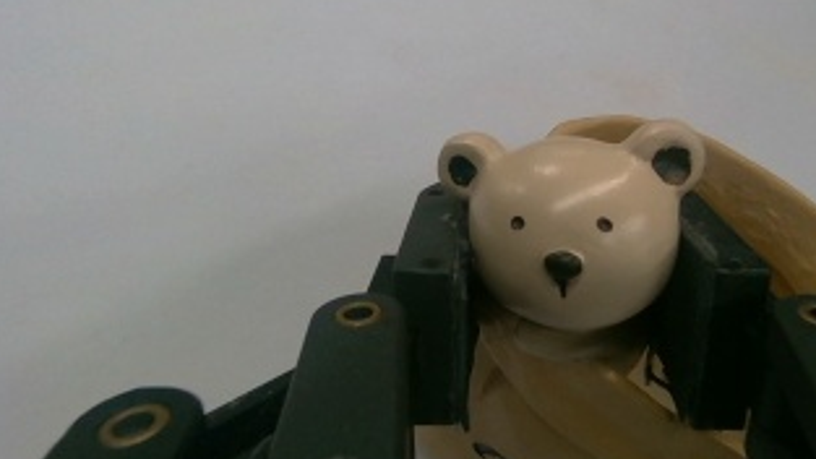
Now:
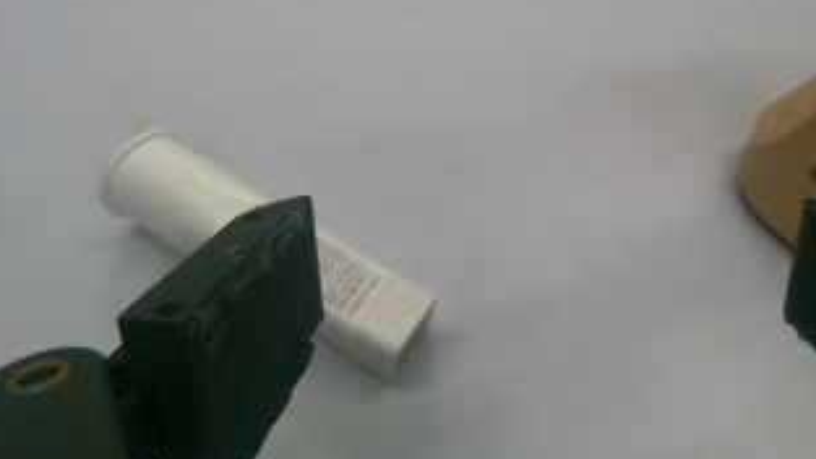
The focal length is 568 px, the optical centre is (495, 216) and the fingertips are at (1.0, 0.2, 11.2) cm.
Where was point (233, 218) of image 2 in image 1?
out of view
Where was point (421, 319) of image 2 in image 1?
out of view
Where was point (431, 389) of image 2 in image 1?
out of view
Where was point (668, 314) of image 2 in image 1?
out of view
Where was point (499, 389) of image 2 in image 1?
out of view
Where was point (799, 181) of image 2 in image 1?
[465, 452]
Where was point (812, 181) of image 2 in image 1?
[479, 456]
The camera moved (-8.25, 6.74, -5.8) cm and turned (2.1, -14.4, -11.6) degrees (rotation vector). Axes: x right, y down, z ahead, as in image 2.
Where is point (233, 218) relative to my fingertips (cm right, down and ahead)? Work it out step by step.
In image 1: out of view, so can't triangulate
Estimated depth: about 14.4 cm
Right of the camera = (x - centre x) * depth / focal length = (233 - 495) * 14.4 / 568 = -6.6 cm
Down from the camera = (y - centre y) * depth / focal length = (218 - 216) * 14.4 / 568 = 0.1 cm
Offset = (right, down, depth) - fingertips = (-6.6, 0.1, 14.4) - (1.0, 0.2, 11.2) = (-7.6, -0.1, 3.2) cm
Between the fingers? no
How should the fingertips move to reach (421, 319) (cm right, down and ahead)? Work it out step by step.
In image 1: out of view, so can't triangulate
Estimated depth: about 14.0 cm
Right of the camera = (x - centre x) * depth / focal length = (421 - 495) * 14.0 / 568 = -1.8 cm
Down from the camera = (y - centre y) * depth / focal length = (319 - 216) * 14.0 / 568 = 2.5 cm
Offset = (right, down, depth) - fingertips = (-1.8, 2.5, 14.0) - (1.0, 0.2, 11.2) = (-2.8, 2.3, 2.8) cm
Between the fingers? no
